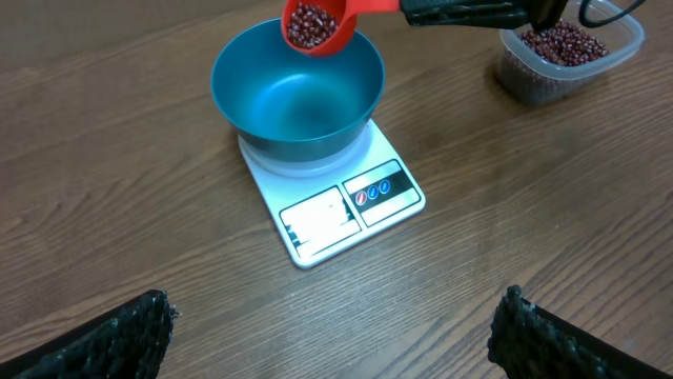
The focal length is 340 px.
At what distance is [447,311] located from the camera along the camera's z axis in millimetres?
322

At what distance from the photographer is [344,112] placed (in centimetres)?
38.3

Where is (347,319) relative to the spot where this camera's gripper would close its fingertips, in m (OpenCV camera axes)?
(0.010, 0.087, 0.223)

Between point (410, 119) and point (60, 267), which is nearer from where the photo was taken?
point (60, 267)

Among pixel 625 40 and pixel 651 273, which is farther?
pixel 625 40

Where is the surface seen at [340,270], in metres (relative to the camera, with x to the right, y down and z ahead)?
(0.002, 0.079, 0.341)

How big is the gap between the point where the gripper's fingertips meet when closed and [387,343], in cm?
24.2

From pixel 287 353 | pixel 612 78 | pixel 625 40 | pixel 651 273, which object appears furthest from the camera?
pixel 612 78

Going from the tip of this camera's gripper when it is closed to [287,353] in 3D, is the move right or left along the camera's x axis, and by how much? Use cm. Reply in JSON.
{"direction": "left", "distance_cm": 4.4}

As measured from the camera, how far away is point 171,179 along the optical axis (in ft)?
1.282

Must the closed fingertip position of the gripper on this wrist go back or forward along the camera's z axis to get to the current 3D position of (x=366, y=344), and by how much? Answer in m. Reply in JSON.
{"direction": "forward", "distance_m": 0.213}

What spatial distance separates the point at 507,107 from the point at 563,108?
74mm

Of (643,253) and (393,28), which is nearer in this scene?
(643,253)

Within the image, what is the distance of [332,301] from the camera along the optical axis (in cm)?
32.6

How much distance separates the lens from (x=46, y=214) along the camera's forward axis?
0.370m

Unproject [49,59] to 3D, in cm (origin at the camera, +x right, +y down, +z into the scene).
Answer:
(-41.7, -18.9, 48.9)

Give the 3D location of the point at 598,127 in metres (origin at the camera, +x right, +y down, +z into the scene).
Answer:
(0.330, -0.079, 0.428)

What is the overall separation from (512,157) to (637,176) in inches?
5.64

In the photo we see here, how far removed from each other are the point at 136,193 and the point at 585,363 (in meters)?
0.421

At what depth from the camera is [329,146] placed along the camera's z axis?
319 mm

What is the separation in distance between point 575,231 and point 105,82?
24.26 inches

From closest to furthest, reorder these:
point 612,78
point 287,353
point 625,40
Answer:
point 287,353
point 625,40
point 612,78

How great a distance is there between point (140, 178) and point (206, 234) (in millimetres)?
113

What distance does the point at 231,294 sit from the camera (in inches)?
12.96

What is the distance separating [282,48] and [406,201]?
0.220 m

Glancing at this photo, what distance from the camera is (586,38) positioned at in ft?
1.480

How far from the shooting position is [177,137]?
0.421 metres
